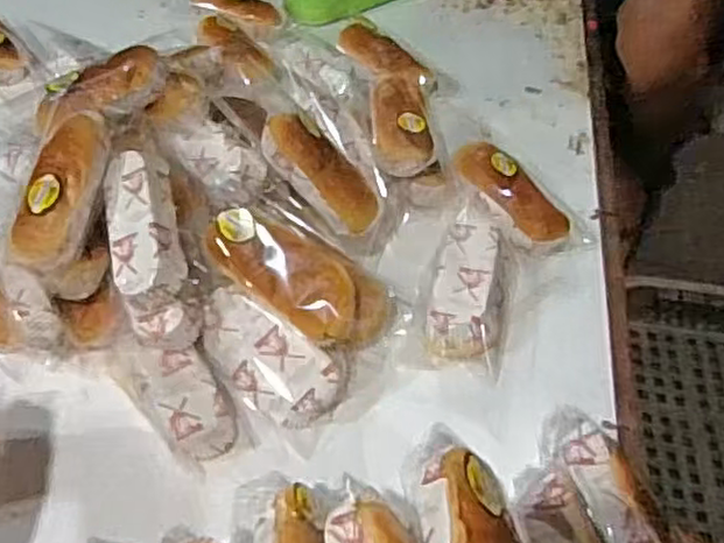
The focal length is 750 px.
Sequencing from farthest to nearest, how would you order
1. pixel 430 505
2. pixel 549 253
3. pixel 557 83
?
1. pixel 557 83
2. pixel 549 253
3. pixel 430 505

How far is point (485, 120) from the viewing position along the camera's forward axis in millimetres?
915

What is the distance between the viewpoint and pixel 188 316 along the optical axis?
0.664 m

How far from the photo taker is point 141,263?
2.035ft

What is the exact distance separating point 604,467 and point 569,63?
1.998 ft

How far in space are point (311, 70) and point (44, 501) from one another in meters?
0.547

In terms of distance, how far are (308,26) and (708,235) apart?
0.677 m

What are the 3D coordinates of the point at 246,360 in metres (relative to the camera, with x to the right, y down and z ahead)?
(-0.101, 0.074, 0.658)

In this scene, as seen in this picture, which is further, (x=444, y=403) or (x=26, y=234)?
(x=444, y=403)

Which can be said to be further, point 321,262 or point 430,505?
point 321,262

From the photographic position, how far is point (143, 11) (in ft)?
3.278

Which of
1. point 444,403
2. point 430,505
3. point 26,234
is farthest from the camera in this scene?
point 444,403

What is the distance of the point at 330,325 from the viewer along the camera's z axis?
2.095 ft

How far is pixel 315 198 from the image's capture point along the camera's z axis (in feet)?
2.291

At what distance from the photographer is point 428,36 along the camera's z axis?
1.001 metres

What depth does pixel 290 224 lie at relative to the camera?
2.226 feet

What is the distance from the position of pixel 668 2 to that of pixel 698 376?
46.7 centimetres

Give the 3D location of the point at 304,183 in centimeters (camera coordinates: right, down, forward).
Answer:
(-5.4, -8.4, 69.3)

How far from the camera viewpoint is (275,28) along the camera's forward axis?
3.103 feet

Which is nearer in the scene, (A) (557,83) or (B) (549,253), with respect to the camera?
(B) (549,253)

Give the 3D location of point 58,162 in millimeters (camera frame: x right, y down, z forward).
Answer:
(-264, -95, 622)

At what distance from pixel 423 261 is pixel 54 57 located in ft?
1.801

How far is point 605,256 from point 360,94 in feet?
1.057
